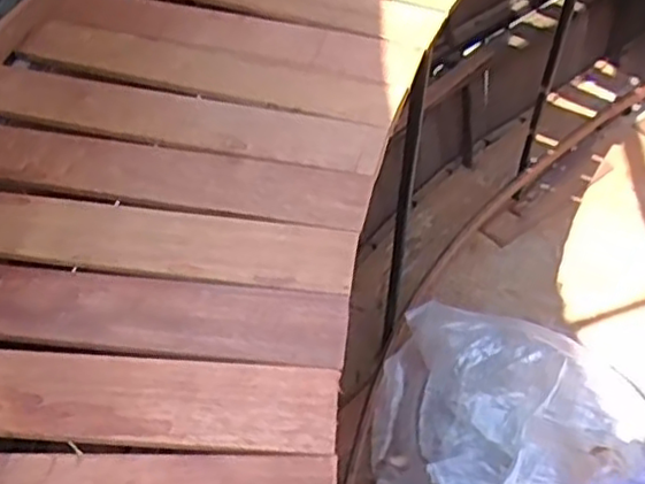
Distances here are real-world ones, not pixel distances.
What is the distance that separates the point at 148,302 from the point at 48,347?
0.081 meters

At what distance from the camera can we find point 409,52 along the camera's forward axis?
2.604 ft

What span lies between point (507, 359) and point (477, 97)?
817mm

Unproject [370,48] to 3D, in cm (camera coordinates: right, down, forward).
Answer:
(5.1, -20.4, 79.5)

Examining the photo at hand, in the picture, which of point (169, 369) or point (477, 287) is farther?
point (477, 287)

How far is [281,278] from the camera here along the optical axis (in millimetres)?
594

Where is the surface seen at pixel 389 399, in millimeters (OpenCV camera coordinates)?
(122, 289, 1386)

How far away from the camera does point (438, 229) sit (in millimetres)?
1790

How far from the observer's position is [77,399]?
524mm

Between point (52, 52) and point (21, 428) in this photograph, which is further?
point (52, 52)

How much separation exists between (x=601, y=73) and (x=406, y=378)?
1.269 m

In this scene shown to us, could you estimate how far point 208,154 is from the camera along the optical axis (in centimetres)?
68.9

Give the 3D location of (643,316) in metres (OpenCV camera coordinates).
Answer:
(0.679, 0.158, 1.632)

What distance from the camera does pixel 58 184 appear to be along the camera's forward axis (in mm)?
673

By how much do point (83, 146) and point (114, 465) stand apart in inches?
12.83

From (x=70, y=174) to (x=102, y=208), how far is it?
2.20 inches

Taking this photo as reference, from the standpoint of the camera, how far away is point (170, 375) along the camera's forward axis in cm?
53.7

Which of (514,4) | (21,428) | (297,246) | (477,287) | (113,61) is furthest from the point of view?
(514,4)

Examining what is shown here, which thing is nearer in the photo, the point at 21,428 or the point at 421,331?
the point at 21,428

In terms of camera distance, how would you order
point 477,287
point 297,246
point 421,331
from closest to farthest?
point 297,246 < point 421,331 < point 477,287

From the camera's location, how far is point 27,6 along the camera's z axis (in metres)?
0.818

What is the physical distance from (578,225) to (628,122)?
0.411 meters

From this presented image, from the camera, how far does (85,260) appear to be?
0.612m
